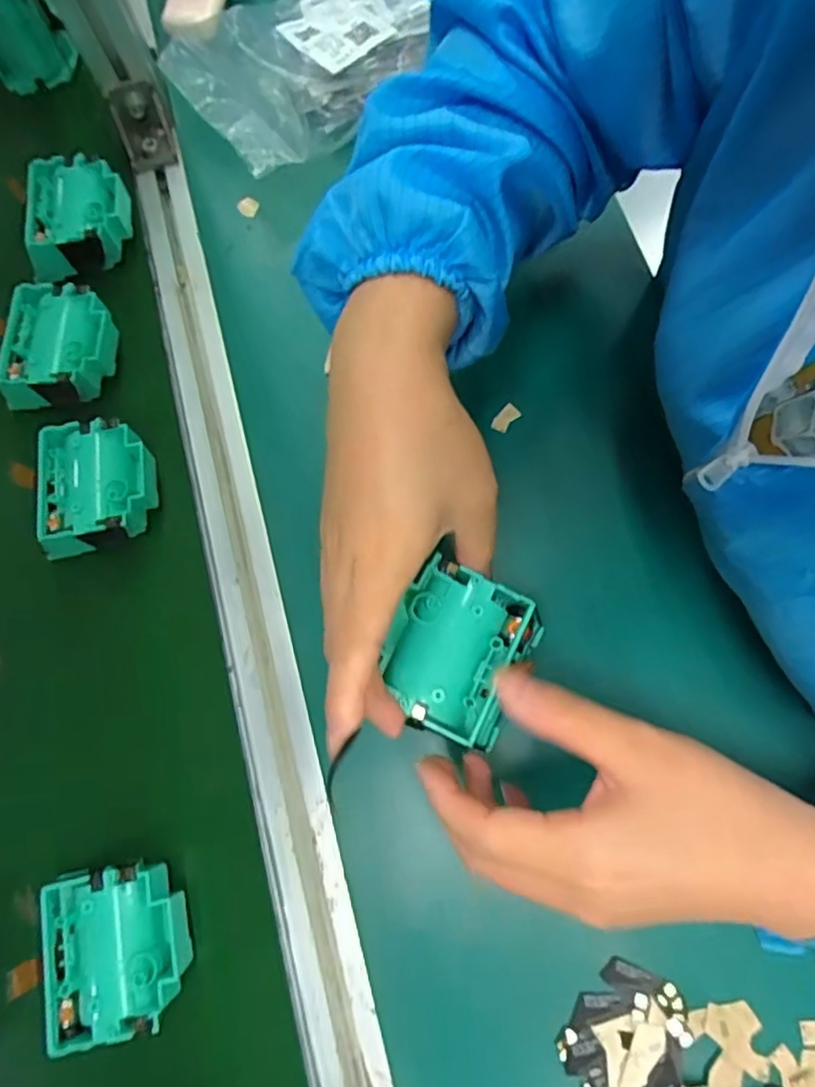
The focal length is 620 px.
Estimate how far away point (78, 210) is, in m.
0.413
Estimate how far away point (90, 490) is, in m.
0.370
